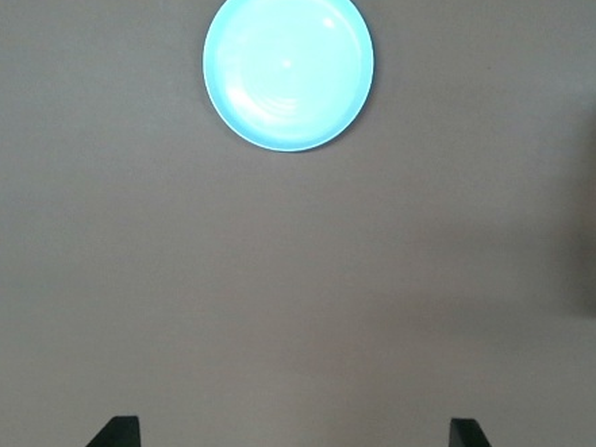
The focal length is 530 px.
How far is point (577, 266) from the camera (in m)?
0.606
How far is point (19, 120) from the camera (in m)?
0.603
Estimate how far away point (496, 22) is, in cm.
56.2
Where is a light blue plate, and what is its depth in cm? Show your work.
Position in the image: (288, 51)
Endpoints: (203, 62), (372, 62)
Apparent size = 372 − 203 = 169 px
True size ≈ 18.3 cm
Depth = focal length × true size / apparent size = 530 × 18.3 / 169 = 57.4 cm
